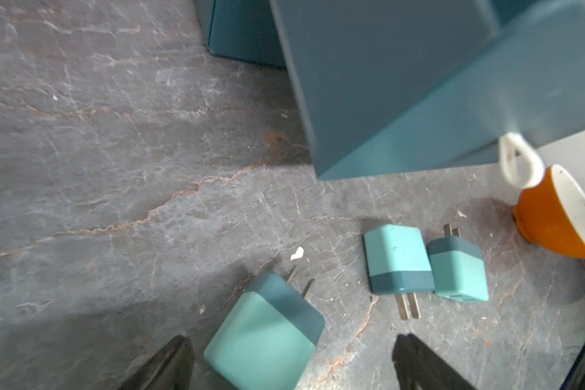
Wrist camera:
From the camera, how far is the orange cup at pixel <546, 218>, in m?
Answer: 0.290
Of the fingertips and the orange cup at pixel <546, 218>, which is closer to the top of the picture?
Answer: the orange cup at pixel <546, 218>
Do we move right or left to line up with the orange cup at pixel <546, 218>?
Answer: right
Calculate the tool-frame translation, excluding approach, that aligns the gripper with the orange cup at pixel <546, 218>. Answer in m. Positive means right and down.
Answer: [0.307, 0.052]
